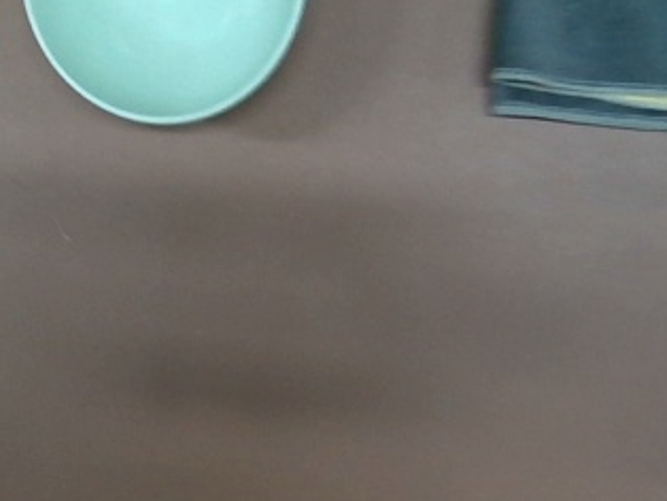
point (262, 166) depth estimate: 44.8 cm.
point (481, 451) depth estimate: 44.3 cm.
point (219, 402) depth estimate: 46.0 cm.
